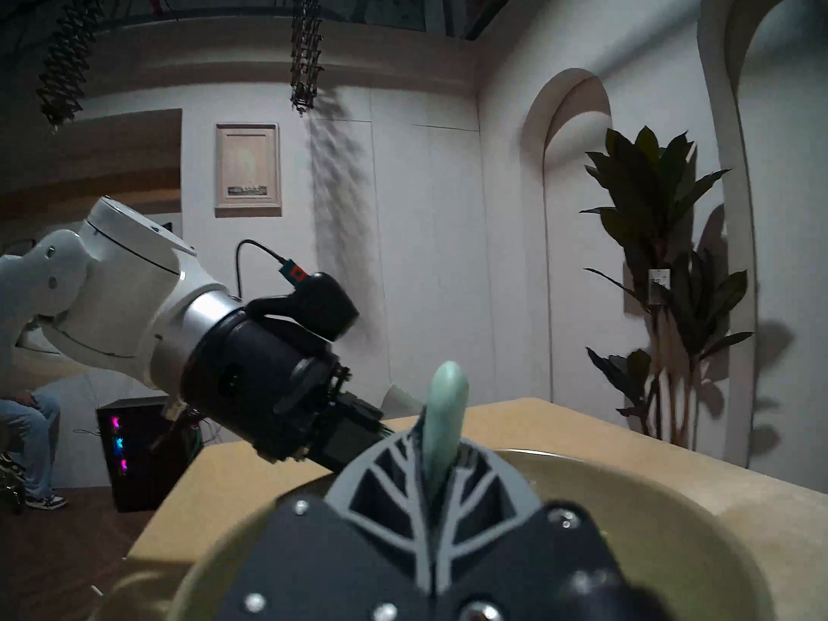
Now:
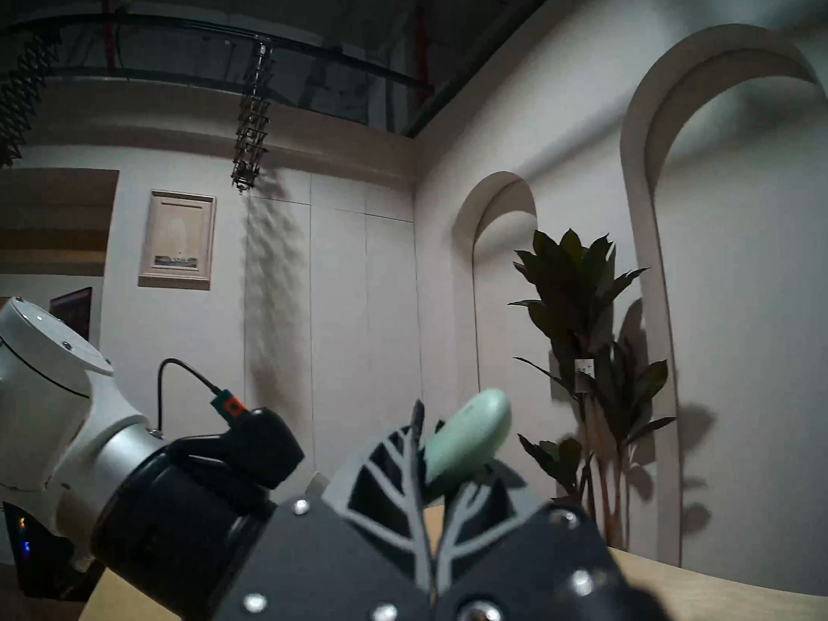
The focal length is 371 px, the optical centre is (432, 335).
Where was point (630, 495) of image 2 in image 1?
[699, 411]
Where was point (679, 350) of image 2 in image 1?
[762, 261]
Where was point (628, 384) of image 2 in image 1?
[705, 296]
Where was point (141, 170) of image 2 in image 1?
[203, 105]
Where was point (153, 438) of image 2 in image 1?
[232, 300]
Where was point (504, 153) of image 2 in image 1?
[573, 49]
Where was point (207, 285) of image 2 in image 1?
[278, 211]
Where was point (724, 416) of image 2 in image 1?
[803, 336]
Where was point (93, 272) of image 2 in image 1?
[171, 209]
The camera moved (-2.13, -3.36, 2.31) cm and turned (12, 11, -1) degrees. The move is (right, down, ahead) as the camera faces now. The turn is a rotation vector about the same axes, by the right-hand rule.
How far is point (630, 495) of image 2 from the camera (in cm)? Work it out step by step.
Same point in image 1: (699, 411)
Lens distortion: too large to triangulate
Depth by eye ≈ 133.9 cm
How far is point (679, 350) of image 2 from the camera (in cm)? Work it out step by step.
Same point in image 1: (762, 261)
Lens distortion: too large to triangulate
Depth by eye ≈ 139.6 cm
